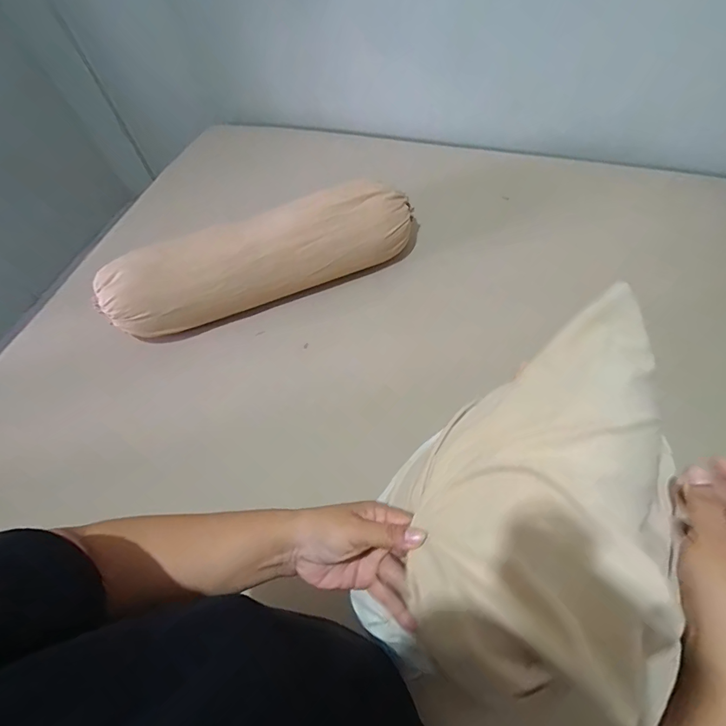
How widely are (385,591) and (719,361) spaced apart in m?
1.254

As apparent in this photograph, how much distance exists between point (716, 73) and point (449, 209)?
3.178 feet

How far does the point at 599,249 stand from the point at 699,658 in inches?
53.38

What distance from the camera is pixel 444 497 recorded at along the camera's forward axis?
0.333 metres

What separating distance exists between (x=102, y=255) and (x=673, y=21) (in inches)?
77.48

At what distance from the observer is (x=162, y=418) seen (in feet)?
3.833

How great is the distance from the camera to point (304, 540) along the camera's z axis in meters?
0.339

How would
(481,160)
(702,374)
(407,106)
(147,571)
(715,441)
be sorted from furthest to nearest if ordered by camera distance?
(407,106), (481,160), (702,374), (715,441), (147,571)

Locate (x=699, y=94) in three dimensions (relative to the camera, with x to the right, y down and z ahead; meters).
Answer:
(1.162, -0.925, 1.346)

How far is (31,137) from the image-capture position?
17.93 inches

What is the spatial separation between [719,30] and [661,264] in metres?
0.770

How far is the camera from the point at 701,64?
1298 millimetres

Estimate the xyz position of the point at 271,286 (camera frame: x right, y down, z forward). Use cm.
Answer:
(-25.2, -20.9, 107.1)

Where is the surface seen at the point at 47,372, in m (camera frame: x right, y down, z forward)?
(-0.871, 0.026, 1.078)

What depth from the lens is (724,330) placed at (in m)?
1.105

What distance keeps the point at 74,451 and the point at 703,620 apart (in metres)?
1.483

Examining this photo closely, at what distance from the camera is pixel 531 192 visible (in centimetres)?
132.4

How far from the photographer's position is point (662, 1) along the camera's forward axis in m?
1.235

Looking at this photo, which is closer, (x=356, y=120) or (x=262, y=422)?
(x=262, y=422)

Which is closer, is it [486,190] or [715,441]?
[715,441]

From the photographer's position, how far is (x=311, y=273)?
3.571 ft

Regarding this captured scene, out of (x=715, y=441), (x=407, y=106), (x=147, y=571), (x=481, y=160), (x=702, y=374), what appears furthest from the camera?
(x=407, y=106)

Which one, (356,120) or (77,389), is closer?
(77,389)
